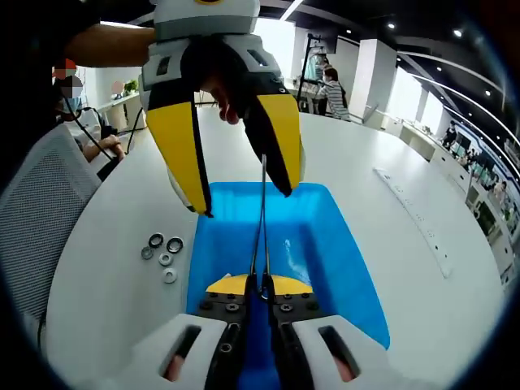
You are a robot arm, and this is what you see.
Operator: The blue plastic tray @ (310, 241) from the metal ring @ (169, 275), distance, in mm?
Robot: Straight line: 148 millimeters.
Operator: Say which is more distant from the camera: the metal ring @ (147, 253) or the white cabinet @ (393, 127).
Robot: Farther: the white cabinet
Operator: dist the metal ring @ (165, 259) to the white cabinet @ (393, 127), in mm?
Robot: It comes to 3405 millimeters.
